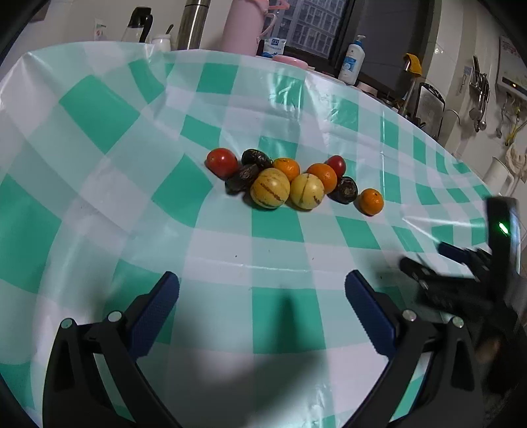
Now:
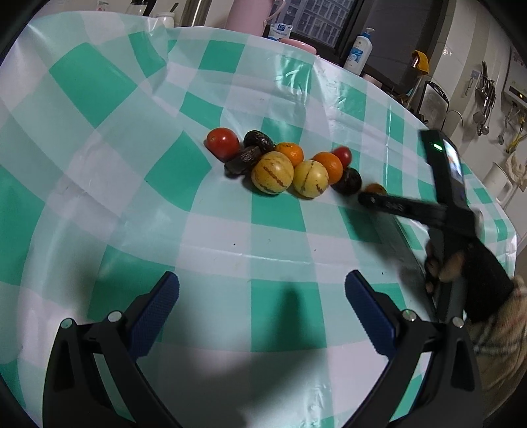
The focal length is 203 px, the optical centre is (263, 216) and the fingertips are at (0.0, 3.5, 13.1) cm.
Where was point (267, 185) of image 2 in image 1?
[265, 200]
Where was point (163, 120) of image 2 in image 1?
[166, 143]
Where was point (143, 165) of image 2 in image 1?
[149, 186]
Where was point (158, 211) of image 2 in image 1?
[165, 227]
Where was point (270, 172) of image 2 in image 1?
[267, 187]
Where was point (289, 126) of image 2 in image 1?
[285, 142]
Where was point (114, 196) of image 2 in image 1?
[124, 214]
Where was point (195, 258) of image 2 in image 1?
[200, 270]
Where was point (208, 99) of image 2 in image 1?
[207, 121]
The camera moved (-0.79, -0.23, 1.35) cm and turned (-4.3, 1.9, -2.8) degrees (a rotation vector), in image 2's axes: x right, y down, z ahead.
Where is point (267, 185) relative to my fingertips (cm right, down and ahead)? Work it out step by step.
Match in image 1: (265, 200)
Lens distortion: small
Corrected for the turn = (265, 200) rotated by (4.3, -1.9, 2.8) degrees = (259, 185)
Disparity in x = 259 - 267 = -8 px, too small to triangulate
Estimated depth ≈ 20.6 cm
Right of the camera = (x - centre x) * depth / focal length = (267 - 263) * 20.6 / 203 = 0.4 cm
Down from the camera = (y - centre y) * depth / focal length = (185 - 216) * 20.6 / 203 = -3.1 cm
From the fingertips = (right, down, depth) - fingertips = (0.4, -3.1, 20.6) - (0.0, 3.5, 13.1) = (0.4, -6.6, 7.5) cm
Is that point where the fingertips would close? no
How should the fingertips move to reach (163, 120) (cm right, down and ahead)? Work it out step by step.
Match in image 1: (166, 143)
Lens distortion: too large to triangulate
Estimated depth ≈ 13.3 cm
Right of the camera ≈ -7.8 cm
Down from the camera ≈ -7.6 cm
From the fingertips = (right, down, depth) - fingertips = (-7.8, -7.6, 13.3) - (0.0, 3.5, 13.1) = (-7.8, -11.1, 0.2) cm
Is that point where the fingertips would close? no
